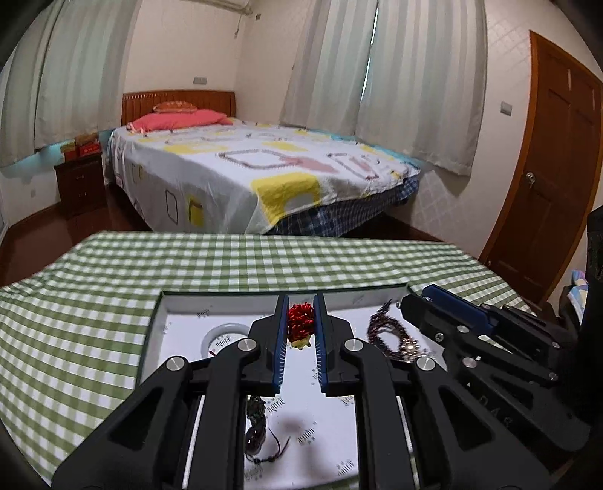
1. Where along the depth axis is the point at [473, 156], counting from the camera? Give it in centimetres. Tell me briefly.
It's roughly 119.8 centimeters from the lens.
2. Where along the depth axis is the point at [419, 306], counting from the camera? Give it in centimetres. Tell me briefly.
It's roughly 12.4 centimeters from the lens.
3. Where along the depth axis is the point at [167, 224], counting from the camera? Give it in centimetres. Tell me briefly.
It's roughly 77.4 centimeters from the lens.
